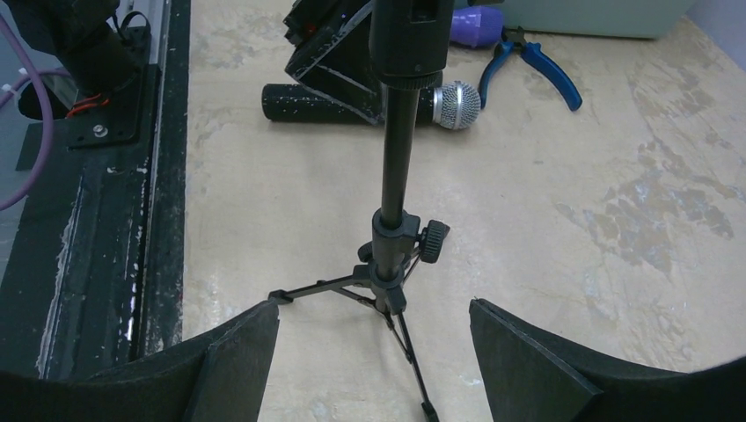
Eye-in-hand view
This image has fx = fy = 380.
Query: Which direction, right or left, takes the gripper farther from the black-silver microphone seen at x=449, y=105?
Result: left
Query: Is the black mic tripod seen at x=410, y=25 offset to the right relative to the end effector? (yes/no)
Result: Yes.
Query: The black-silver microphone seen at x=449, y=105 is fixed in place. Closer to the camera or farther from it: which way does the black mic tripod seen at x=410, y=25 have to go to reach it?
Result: farther
